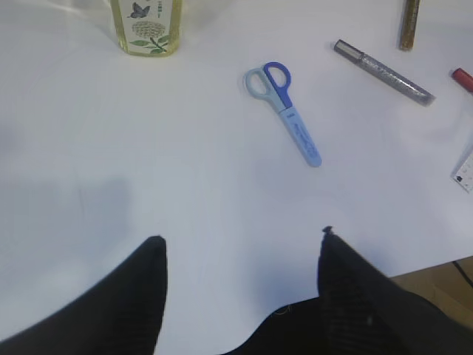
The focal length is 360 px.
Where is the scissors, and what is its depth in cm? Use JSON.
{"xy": [276, 95], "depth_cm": 38.3}
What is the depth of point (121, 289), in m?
0.085
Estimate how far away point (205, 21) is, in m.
0.393
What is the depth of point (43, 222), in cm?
31.5
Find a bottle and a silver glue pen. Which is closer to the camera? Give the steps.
Bottle: at (146, 24), depth ≈ 31.4 cm
Silver glue pen: at (355, 55), depth ≈ 41.2 cm
Compare the depths: 31.4 < 41.2
Closer to the camera: bottle
